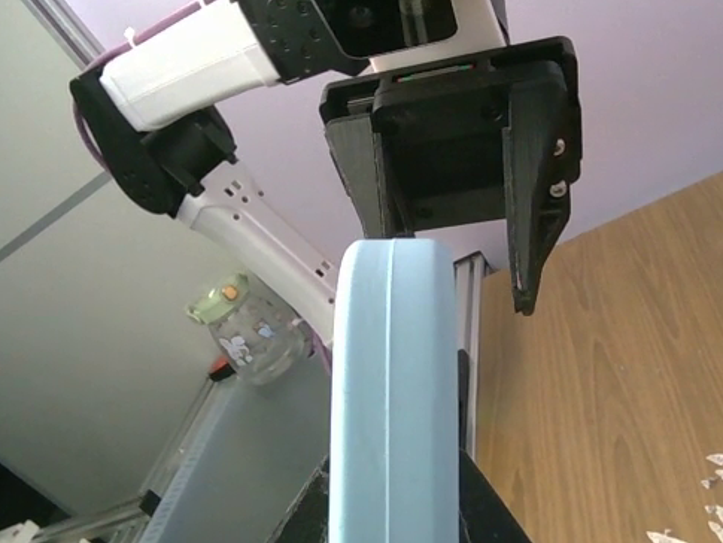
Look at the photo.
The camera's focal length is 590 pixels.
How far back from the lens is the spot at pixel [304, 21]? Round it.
Approximately 31 centimetres.
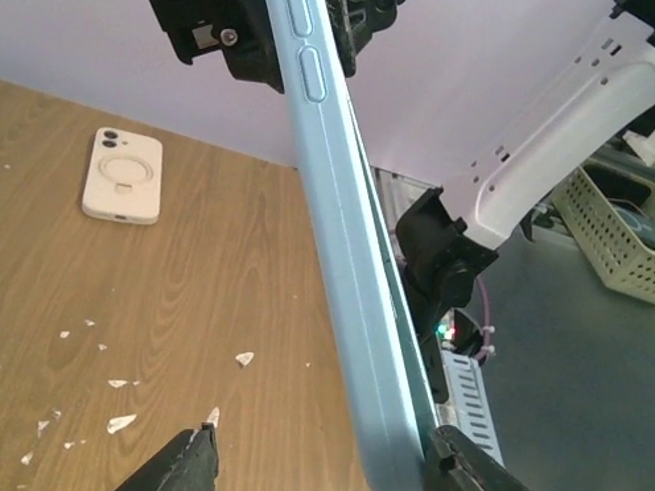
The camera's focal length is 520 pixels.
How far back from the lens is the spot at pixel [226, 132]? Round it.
Approximately 75 centimetres.
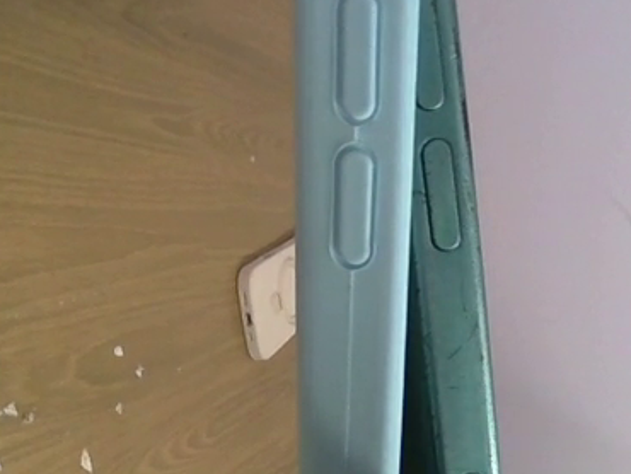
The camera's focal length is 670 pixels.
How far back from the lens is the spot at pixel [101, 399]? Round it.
Approximately 35 centimetres.
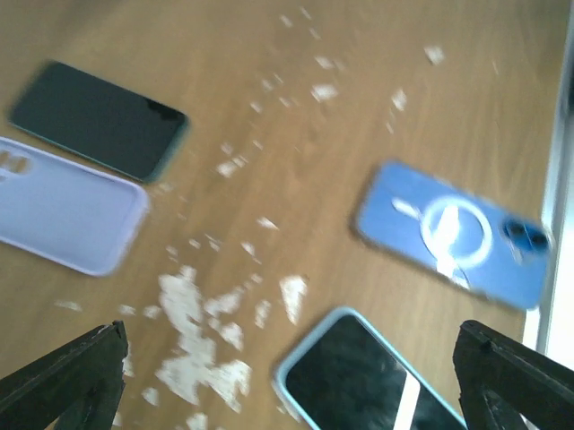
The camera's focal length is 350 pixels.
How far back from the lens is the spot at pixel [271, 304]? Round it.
Approximately 26 centimetres.
